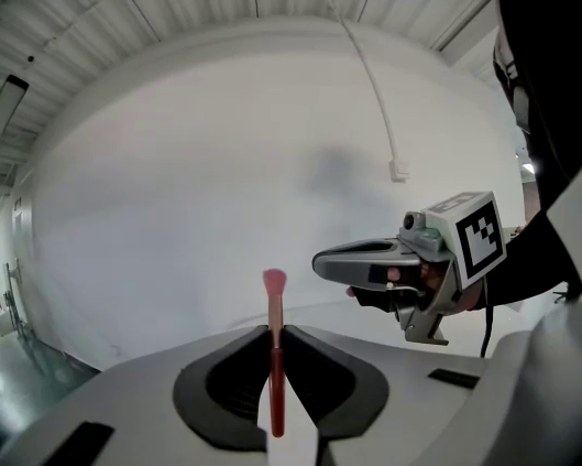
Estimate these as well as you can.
depth reading for the surface at (218, 321)	678 millimeters
range to the surface at (333, 161)	691 millimeters
the surface at (163, 321) ↔ the surface at (218, 321) distance	328 millimeters
the surface at (145, 199) distance from viewpoint	636 millimeters
the surface at (163, 321) camera range	655 millimeters
